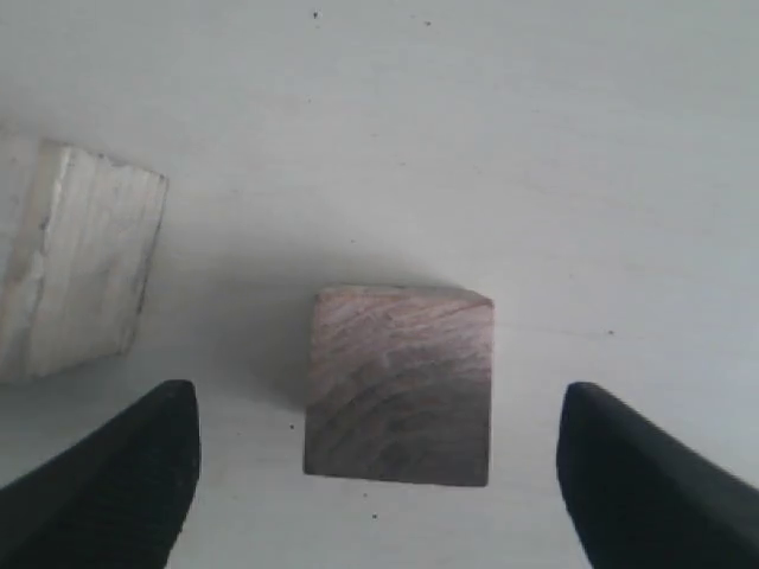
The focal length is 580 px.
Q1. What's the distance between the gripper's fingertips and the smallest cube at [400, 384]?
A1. It measures 1.0 cm.

